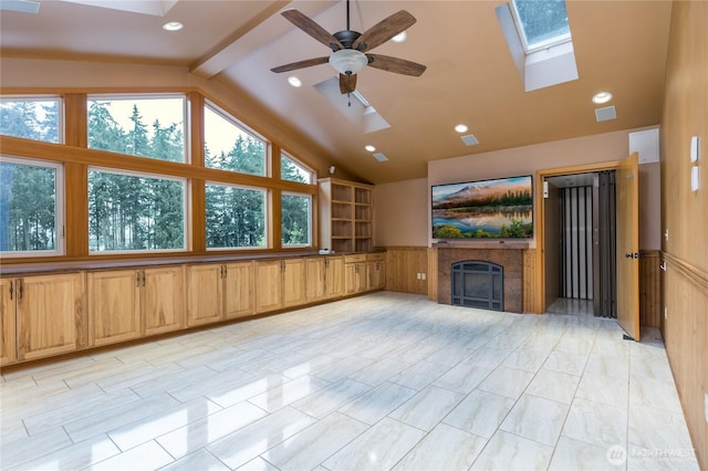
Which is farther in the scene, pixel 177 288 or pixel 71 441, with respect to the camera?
pixel 177 288

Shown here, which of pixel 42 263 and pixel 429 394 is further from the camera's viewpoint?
pixel 42 263

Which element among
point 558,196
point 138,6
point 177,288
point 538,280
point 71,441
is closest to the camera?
point 71,441

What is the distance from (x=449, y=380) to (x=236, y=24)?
4108 mm

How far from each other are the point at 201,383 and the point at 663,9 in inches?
202

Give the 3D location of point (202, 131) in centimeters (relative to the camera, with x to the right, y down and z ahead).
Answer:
(-224, -155, 519)

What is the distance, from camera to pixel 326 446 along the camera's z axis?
6.57ft

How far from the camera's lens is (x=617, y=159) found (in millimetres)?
4801

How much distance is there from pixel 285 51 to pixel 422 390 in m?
4.22

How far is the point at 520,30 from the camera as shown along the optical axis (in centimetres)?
408

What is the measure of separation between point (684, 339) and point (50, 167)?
235 inches

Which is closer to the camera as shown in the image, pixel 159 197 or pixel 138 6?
pixel 138 6

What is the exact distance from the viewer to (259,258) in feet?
18.0

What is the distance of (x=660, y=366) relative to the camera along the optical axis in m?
3.15

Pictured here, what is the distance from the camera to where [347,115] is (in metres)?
5.81

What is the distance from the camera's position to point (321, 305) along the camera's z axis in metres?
6.18

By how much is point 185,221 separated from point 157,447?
3615 millimetres

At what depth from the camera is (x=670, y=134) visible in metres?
3.18

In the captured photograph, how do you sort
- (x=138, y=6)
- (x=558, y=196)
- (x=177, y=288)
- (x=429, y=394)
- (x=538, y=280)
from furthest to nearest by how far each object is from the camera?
(x=558, y=196)
(x=538, y=280)
(x=177, y=288)
(x=138, y=6)
(x=429, y=394)

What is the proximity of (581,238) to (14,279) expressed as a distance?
26.8 ft

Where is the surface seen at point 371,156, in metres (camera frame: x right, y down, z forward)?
(0.34, -1.55, 6.86)

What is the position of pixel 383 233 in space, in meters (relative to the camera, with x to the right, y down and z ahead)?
(0.67, -0.04, 7.99)

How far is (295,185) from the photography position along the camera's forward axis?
259 inches
